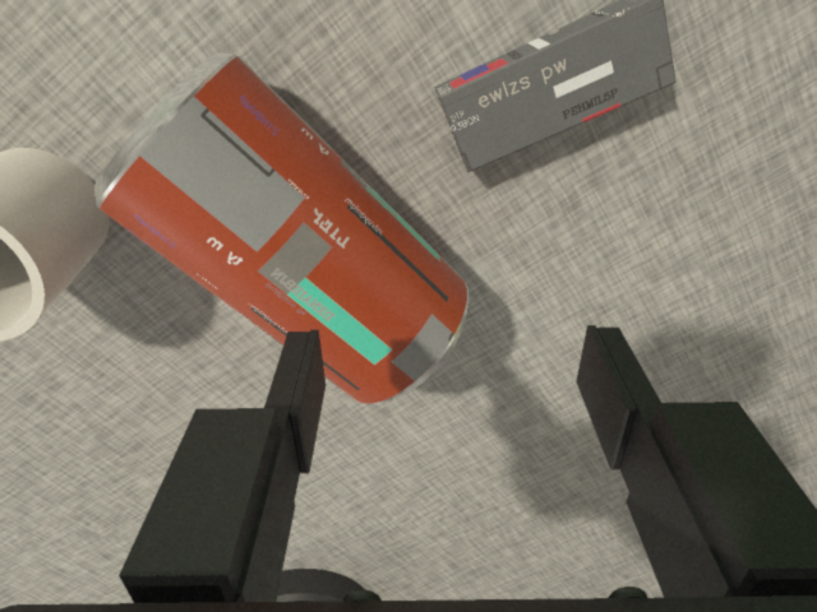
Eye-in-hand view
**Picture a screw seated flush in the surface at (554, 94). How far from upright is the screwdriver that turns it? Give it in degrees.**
0 deg

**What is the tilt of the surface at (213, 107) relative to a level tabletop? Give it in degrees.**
49 deg

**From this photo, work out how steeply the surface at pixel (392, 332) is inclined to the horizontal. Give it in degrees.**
20 deg

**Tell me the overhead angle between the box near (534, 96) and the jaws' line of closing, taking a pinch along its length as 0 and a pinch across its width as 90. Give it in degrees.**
23 deg

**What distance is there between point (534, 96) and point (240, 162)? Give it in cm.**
10 cm

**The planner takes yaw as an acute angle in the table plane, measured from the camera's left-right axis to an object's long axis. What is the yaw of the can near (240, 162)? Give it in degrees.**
48 deg

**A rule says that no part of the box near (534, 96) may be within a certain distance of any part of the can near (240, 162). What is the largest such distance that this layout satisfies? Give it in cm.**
3 cm

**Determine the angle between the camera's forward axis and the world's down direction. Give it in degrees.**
32 deg

